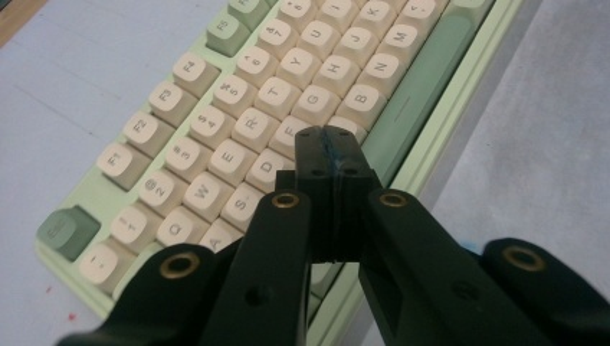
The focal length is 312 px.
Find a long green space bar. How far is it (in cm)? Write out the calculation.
Position in the image: (420, 81)
Edges: (400, 82), (434, 103)
Apparent size = √((434 - 400)² + (103 - 82)²) = 40 px
True size ≈ 1.8 cm
Distance from the camera = focal length · true size / apparent size = 312 · 1.8 / 40 = 14.0 cm
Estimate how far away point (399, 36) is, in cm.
14.5
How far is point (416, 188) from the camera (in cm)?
12.8
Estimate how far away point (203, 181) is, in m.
0.136
